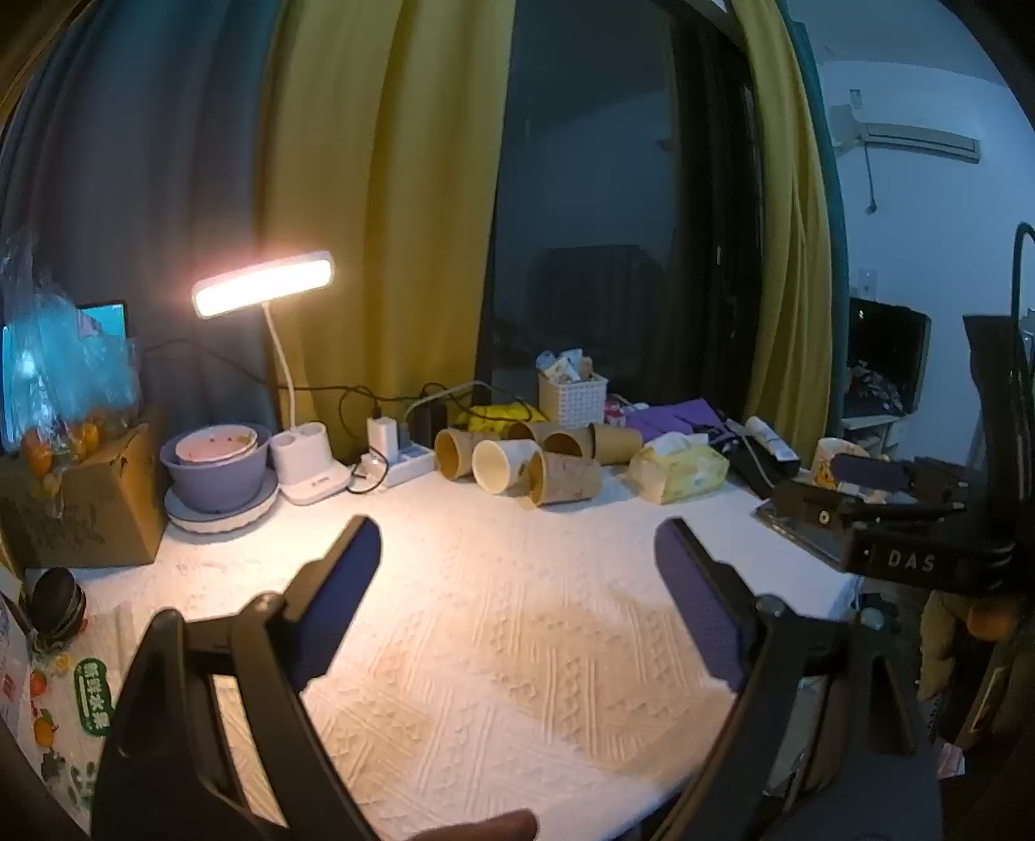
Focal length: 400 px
A crop window starts centred on the image; to bring it closer to the lit desk lamp, should it slide right or left?
Answer: Left.
If x were measured leftward from the right edge, which of the lit desk lamp and the image centre would have the higher x, the object or the centre?
Answer: The object.
A laser rangefinder at the camera fires one pulse that strikes both the brown cup at (565, 477) and the lit desk lamp. Does the reflection off the brown cup at (565, 477) come back earlier?
Answer: No.
Compared with the brown cup at (565, 477), does the lit desk lamp have more room between it and the photo's top edge?
Answer: No.
If a printer prints this photo starting from its top edge, which of the white cup at (503, 463) or the lit desk lamp gets printed first?
Answer: The lit desk lamp.
